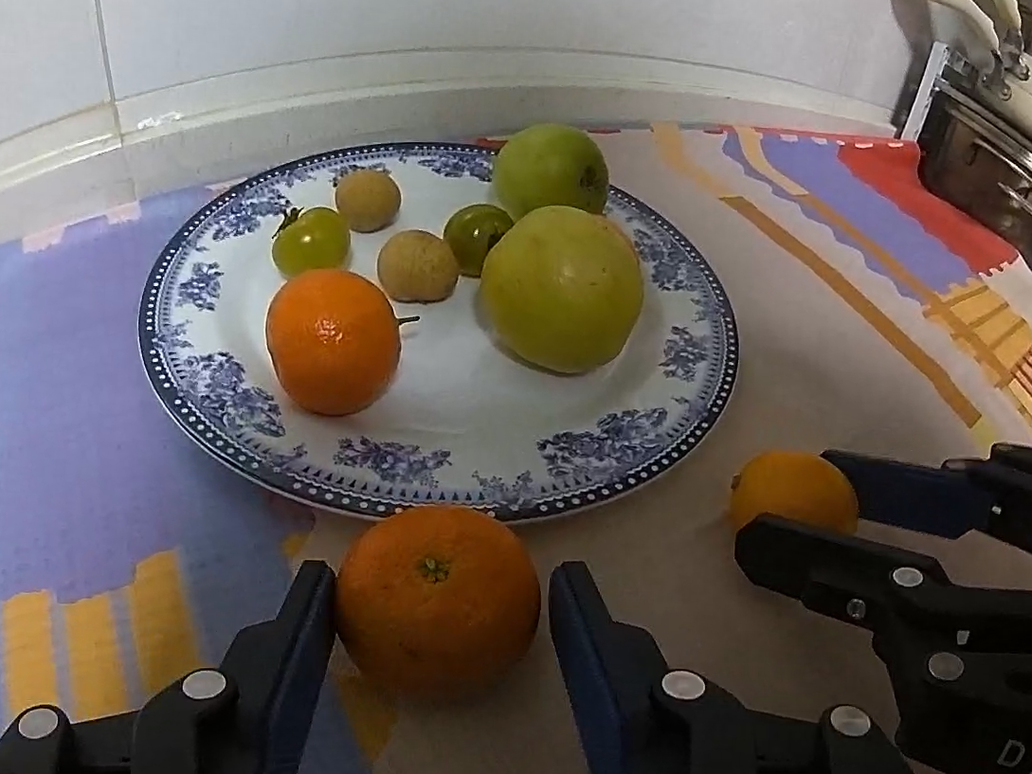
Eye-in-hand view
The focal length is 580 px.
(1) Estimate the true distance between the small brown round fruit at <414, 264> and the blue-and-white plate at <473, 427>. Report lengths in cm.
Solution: 6.5 cm
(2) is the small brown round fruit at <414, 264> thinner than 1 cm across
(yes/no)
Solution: no
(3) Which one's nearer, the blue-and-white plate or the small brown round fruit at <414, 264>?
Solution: the blue-and-white plate
